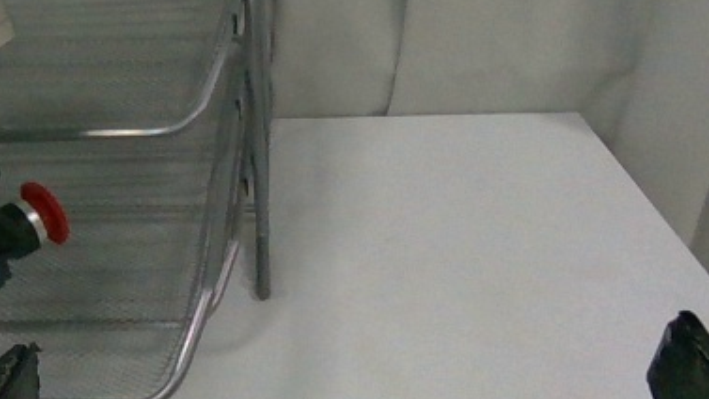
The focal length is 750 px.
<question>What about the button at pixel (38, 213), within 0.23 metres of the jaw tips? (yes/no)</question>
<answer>no</answer>
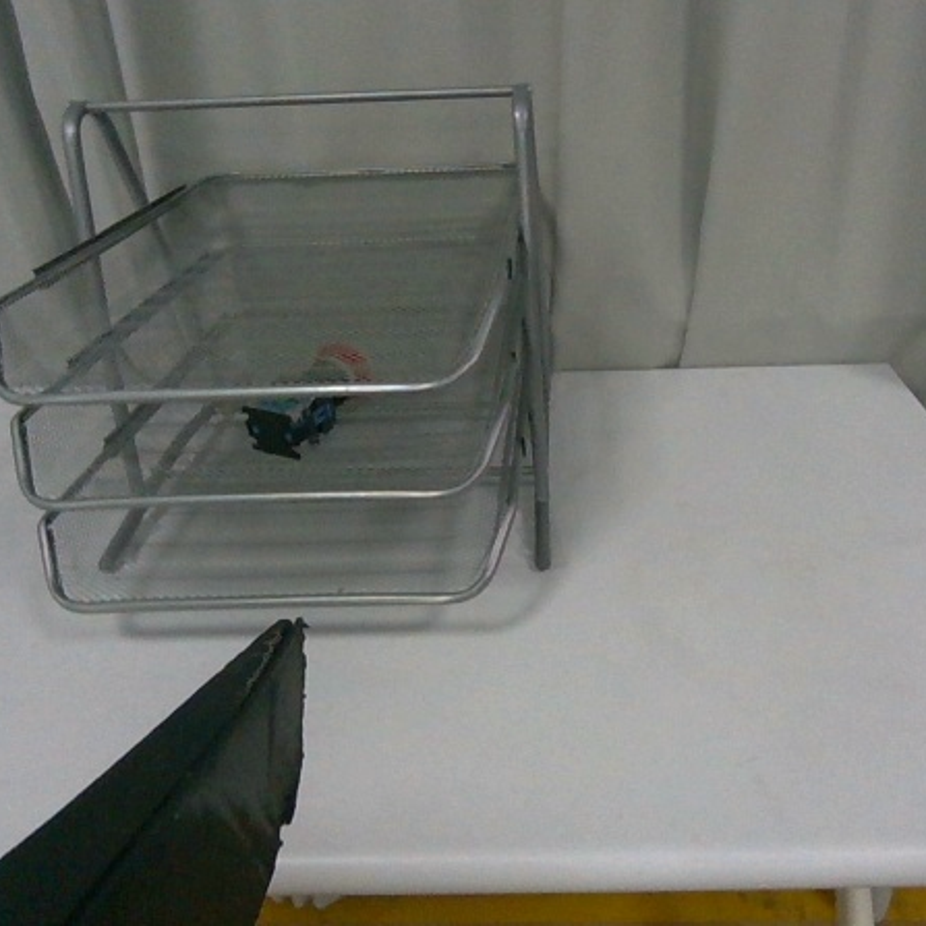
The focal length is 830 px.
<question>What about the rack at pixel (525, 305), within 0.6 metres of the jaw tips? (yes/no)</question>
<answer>yes</answer>
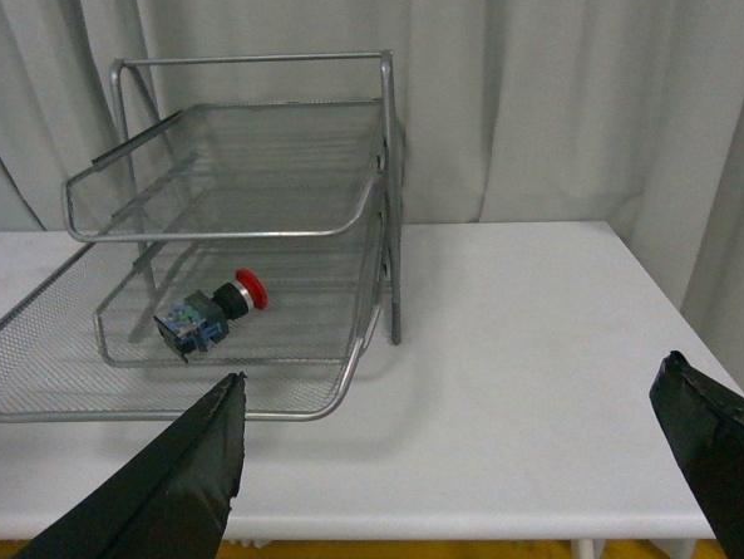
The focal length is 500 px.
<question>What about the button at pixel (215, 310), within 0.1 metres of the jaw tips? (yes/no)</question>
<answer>no</answer>
